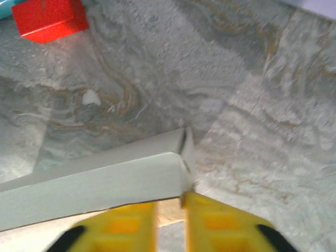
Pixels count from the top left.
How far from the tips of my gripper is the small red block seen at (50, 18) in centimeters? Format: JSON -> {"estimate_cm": 20.6}
